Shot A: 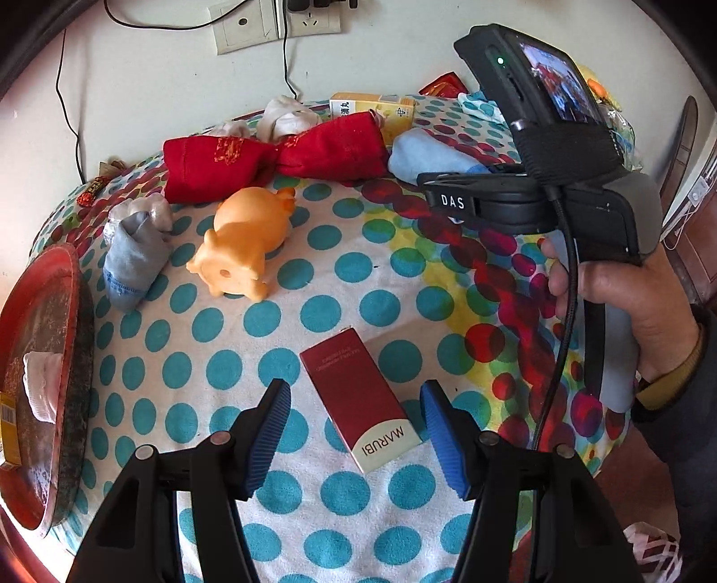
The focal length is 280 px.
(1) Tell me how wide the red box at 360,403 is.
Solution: 2.8 cm
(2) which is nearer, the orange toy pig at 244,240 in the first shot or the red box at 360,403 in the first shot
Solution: the red box
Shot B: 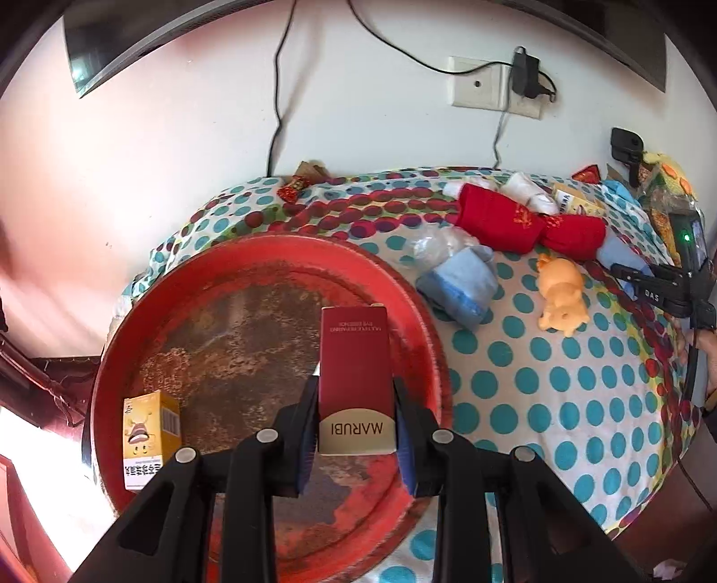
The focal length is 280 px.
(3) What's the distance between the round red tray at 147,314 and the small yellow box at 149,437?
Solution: 14.7 cm
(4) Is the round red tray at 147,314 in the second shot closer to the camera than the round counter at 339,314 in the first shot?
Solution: no
